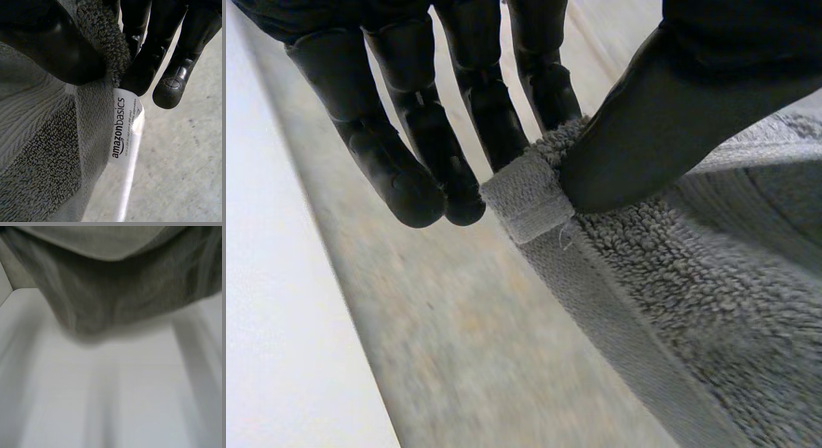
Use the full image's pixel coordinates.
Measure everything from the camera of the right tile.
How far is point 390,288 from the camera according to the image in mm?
592

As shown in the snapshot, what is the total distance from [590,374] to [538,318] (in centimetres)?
11.3

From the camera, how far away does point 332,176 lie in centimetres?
63.0

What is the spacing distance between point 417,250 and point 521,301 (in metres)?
0.188

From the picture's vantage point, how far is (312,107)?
65.4 cm

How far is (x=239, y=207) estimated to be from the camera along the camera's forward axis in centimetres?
54.2

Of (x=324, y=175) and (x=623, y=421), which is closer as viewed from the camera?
(x=623, y=421)

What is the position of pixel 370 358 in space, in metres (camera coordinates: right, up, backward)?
(-0.243, -0.208, -0.574)

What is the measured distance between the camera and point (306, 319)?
0.542m

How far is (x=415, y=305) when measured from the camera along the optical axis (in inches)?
22.99

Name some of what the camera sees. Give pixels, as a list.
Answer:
- towel [528,196]

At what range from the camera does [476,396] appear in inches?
21.85

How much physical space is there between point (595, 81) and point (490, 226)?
0.327m

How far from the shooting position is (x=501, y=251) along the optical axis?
0.586 meters

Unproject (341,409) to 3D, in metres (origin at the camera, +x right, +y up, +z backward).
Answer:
(-0.262, -0.261, -0.519)

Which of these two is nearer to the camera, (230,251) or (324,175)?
(230,251)

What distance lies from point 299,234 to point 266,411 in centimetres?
26.0
